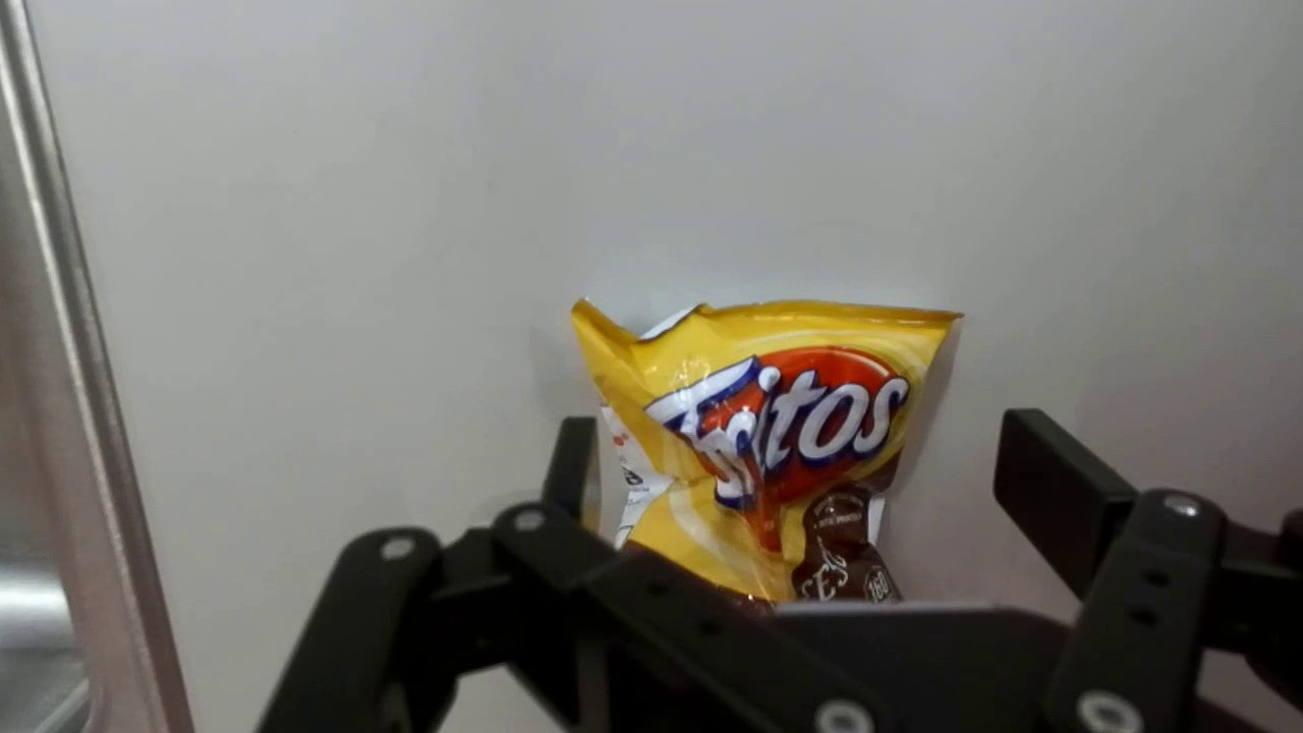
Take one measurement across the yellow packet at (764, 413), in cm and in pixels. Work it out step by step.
Actual size ≈ 9.2 cm
Edges: (764, 599), (765, 303)
Size in the image = sqrt((765 - 764)^2 + (599 - 303)^2) = 296 px
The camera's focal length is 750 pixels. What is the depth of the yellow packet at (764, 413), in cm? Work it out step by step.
Distance = focal length * actual size / size in the image = 750 * 9.2 / 296 = 23.3 cm
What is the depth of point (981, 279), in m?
0.248
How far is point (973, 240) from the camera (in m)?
0.244
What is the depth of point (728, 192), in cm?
23.8
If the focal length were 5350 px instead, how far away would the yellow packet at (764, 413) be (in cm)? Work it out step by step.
Distance = focal length * actual size / size in the image = 5350 * 9.2 / 296 = 166.3 cm
